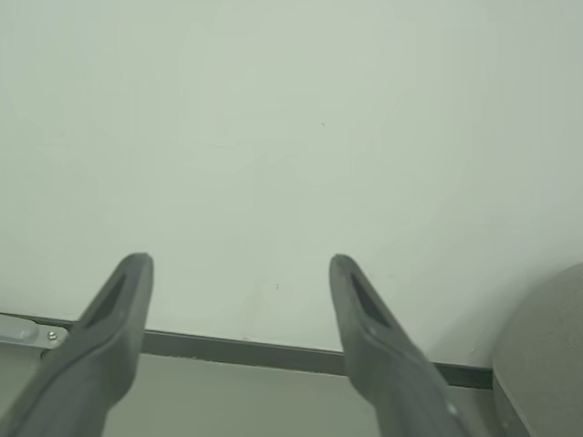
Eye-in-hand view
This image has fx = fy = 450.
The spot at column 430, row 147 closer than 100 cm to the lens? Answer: yes
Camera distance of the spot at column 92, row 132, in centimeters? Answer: 54.2 cm
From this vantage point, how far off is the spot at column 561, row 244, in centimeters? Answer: 68.6 cm
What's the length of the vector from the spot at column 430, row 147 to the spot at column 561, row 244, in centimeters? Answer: 26.7 cm
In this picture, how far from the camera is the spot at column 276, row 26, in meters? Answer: 0.517 m
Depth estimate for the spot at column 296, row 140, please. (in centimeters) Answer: 57.7 cm
